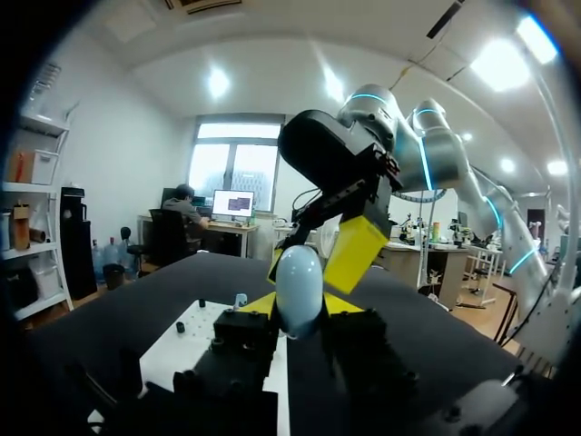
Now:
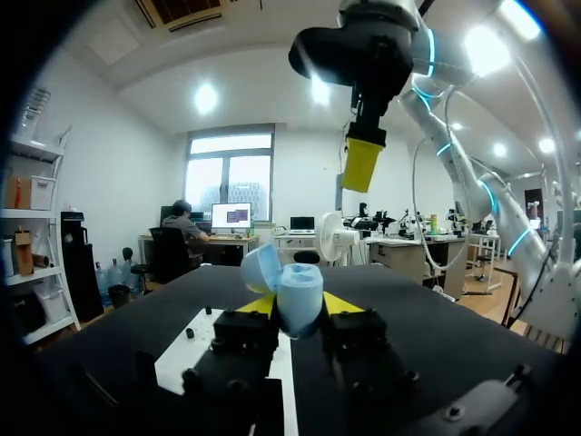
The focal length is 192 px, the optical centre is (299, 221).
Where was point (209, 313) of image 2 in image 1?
[202, 306]
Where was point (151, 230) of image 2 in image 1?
[151, 211]
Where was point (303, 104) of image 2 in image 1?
[315, 98]
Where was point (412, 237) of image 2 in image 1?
[413, 242]
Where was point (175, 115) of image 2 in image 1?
[185, 98]
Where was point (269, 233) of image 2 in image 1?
[269, 224]
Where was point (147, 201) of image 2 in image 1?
[150, 182]
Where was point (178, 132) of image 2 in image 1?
[187, 115]
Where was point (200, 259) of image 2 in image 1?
[197, 244]
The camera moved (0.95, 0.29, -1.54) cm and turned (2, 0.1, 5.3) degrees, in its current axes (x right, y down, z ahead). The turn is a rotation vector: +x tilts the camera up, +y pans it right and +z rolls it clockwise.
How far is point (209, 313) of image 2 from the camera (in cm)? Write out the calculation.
In image 1: (202, 306)
Lens distortion: too large to triangulate
Depth by eye ≈ 27.4 cm
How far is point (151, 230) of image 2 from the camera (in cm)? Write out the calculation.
In image 1: (151, 211)
Lens distortion: too large to triangulate
Depth by eye ≈ 144.7 cm
